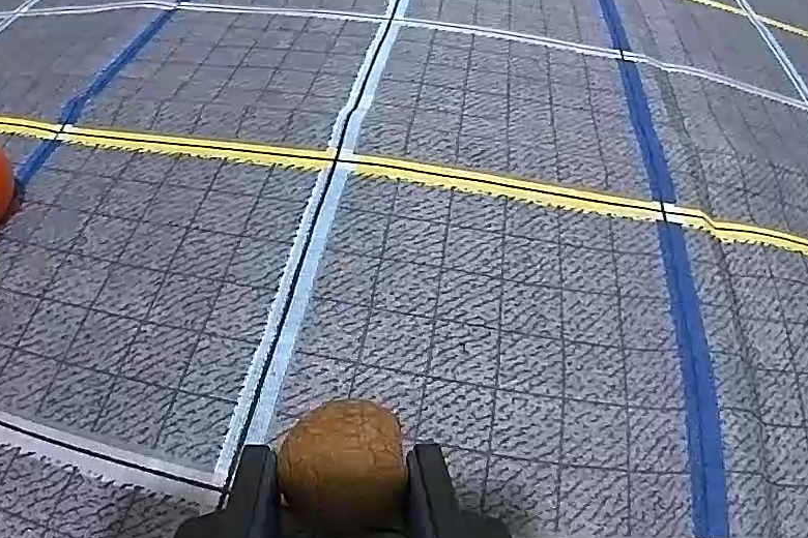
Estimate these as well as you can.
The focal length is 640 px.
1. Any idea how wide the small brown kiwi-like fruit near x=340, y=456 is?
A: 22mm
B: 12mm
A
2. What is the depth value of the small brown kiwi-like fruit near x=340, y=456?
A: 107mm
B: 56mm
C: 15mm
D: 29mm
A
